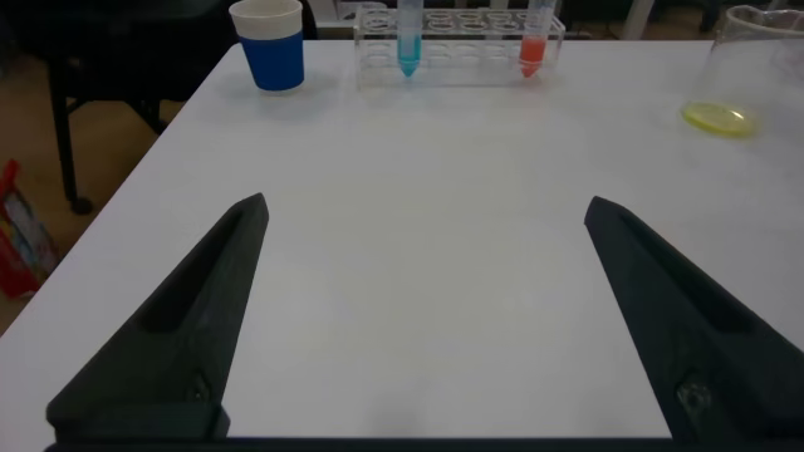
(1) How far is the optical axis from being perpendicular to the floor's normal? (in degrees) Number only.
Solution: 44
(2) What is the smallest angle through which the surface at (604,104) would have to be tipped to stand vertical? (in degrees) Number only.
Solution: 90
